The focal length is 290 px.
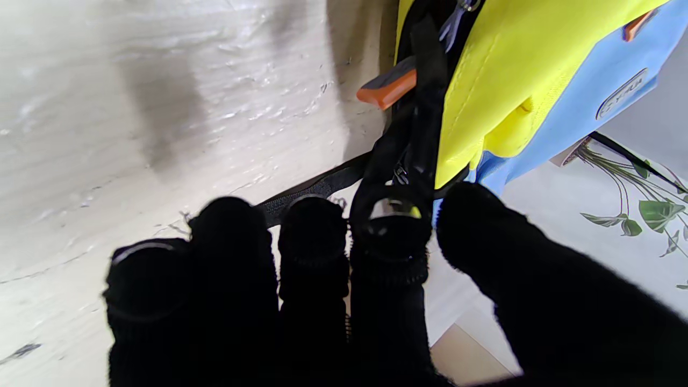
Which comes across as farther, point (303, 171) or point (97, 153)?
point (303, 171)

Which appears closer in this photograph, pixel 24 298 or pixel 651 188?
pixel 24 298

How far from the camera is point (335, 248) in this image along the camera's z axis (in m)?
0.080

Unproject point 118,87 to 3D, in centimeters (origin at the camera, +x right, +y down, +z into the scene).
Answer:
(-6.7, -3.3, 9.2)

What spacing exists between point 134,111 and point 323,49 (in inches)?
3.28

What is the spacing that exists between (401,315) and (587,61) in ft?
0.878

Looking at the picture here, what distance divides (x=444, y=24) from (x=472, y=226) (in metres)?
0.092

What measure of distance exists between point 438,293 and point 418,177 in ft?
1.435

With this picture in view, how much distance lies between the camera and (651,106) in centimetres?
74.6

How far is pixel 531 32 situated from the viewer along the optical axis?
0.363 feet

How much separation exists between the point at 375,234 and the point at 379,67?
127 mm

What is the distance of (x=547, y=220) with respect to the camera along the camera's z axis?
65.5 cm

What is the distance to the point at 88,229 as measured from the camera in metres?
0.119

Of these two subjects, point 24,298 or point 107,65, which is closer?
point 107,65

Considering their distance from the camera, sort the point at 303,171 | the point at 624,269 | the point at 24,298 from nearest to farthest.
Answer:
the point at 24,298, the point at 303,171, the point at 624,269

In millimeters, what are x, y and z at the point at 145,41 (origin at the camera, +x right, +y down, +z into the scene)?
(-57, -46, 89)

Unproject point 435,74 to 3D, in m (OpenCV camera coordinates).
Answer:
(0.035, -0.041, 0.100)

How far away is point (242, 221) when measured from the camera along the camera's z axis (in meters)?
0.073

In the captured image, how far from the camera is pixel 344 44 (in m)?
0.145

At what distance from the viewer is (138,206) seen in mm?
128

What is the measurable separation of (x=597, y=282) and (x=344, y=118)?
5.93 inches

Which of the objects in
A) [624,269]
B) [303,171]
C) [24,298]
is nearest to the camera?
[24,298]

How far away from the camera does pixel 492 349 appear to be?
17.52 inches
